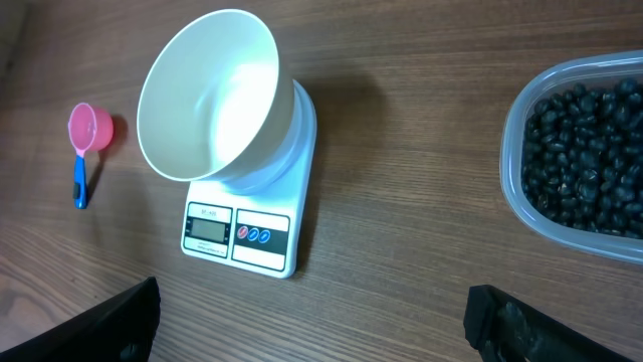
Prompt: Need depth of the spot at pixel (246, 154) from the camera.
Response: 26.7 cm

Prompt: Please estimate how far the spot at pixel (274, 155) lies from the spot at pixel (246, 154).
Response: 4.3 cm

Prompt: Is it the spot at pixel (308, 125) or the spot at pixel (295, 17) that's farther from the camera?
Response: the spot at pixel (295, 17)

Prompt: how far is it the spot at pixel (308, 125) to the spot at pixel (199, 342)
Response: 27.1 cm

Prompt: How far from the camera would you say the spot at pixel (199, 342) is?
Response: 36.4 cm

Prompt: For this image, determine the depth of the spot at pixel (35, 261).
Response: 53.5 cm

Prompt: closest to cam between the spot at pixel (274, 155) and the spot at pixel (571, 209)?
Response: the spot at pixel (571, 209)

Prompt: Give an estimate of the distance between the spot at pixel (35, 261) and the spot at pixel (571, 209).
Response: 72.2 cm

